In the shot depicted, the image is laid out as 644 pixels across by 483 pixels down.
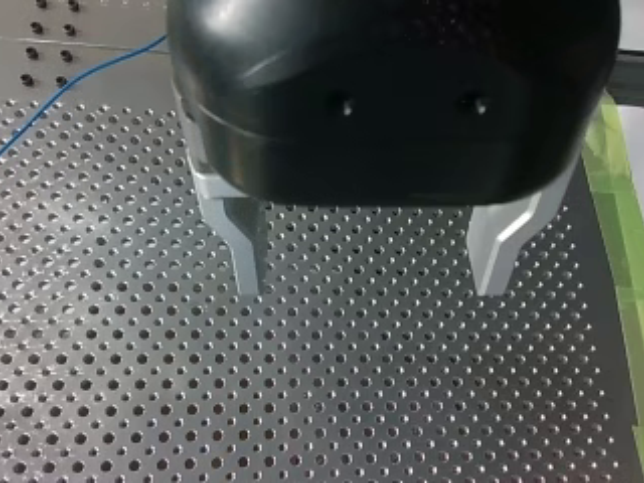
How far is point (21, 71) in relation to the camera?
0.56 meters

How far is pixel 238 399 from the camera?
48.0cm

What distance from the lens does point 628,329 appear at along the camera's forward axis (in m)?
0.56

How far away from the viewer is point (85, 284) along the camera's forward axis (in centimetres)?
49.6

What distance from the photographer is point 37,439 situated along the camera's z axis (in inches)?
17.59

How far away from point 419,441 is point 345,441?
6.1 cm

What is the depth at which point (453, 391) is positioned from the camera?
0.51 m

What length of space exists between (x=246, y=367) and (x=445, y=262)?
20.3 cm

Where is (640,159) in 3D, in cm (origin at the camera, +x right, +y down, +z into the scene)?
(33.2, -8.5, 64.2)

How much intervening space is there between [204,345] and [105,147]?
0.657 feet

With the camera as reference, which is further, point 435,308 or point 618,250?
point 618,250

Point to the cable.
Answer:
[19, 135]

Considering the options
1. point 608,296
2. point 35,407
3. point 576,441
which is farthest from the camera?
point 608,296

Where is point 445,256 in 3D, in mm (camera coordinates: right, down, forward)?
(113, 14, 559)

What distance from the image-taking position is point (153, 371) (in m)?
0.48

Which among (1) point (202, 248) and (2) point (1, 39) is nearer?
(1) point (202, 248)

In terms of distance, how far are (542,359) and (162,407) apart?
0.32 metres

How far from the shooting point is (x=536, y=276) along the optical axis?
565 millimetres
